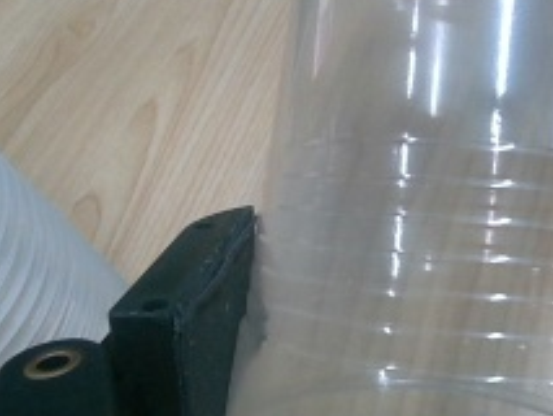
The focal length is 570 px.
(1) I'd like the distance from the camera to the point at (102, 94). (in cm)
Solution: 26.3 cm
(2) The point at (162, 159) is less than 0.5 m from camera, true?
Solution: yes
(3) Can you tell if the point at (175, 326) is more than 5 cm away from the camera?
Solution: yes
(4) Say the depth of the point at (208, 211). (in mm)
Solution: 213 mm
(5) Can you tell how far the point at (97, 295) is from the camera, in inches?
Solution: 6.4 in
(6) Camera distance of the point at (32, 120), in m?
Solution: 0.263 m
